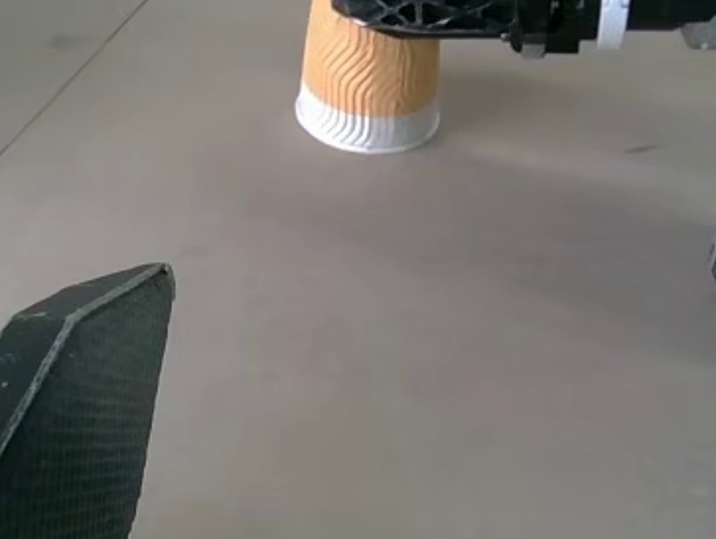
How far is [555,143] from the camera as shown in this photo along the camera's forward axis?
368 millimetres

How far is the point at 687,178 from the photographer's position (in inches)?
13.93

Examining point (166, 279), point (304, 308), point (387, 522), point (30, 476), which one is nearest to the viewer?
point (30, 476)

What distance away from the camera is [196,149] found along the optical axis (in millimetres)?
351

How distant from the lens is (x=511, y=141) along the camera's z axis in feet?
1.206

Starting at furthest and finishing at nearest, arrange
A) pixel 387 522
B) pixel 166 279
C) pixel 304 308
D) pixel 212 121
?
pixel 212 121
pixel 304 308
pixel 387 522
pixel 166 279

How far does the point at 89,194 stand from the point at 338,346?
131mm

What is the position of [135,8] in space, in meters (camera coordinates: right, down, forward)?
(-0.129, -0.152, 0.448)

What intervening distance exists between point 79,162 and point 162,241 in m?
0.067

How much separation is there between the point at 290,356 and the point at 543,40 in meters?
0.147

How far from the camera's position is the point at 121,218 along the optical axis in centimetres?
31.5

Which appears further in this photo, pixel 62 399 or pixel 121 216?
pixel 121 216

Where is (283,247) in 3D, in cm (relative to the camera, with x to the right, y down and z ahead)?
(-2.9, -0.9, 30.7)

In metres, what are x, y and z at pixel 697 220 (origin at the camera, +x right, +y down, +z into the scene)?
(0.146, -0.021, 0.331)

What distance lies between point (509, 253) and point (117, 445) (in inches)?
9.62

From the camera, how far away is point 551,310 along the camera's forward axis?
0.287 metres

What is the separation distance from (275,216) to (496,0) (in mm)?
121

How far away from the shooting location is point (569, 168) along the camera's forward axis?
35.4cm

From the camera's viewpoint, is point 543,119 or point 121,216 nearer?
point 121,216

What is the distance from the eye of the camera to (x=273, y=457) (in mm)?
237

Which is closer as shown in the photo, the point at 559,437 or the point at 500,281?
the point at 559,437

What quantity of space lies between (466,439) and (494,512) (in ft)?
0.083

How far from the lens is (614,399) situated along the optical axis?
259 millimetres
